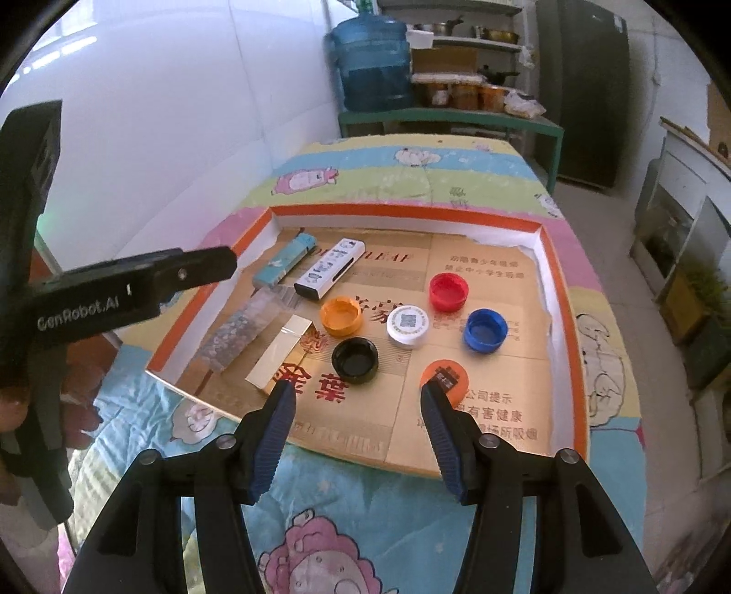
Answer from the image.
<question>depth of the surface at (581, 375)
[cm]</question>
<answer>12.6</answer>
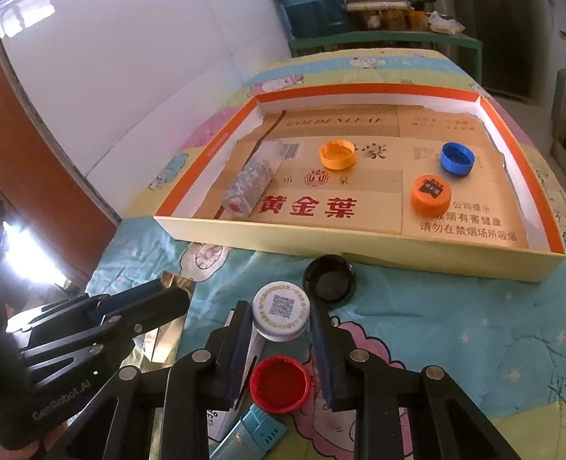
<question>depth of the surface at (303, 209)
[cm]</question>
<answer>18.6</answer>
